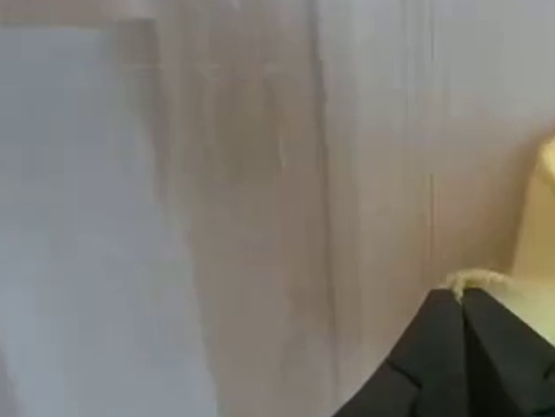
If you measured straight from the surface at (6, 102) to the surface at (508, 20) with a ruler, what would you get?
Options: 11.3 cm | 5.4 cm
11.3 cm
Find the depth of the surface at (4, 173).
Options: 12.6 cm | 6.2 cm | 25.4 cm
12.6 cm
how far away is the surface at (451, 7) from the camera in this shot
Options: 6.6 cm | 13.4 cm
13.4 cm
